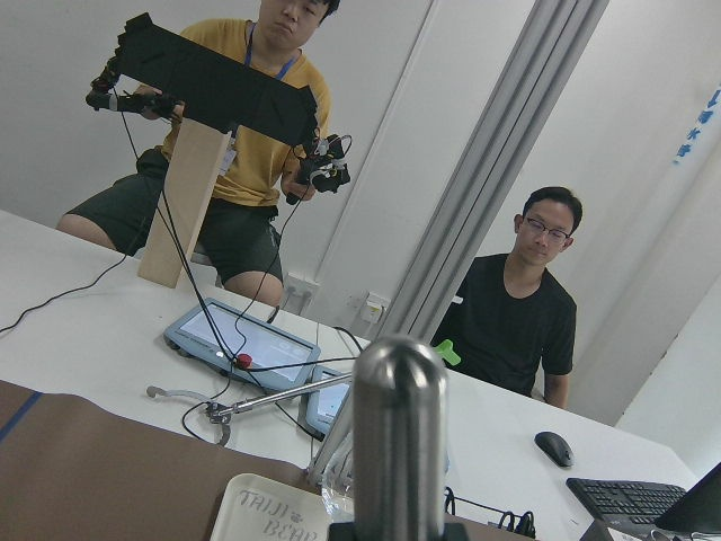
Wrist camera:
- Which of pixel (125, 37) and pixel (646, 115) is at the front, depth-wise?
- pixel (125, 37)
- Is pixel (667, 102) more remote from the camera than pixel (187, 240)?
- yep
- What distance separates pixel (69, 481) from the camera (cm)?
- roughly 57.1 centimeters
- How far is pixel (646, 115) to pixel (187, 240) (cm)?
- roughly 228.5 centimeters
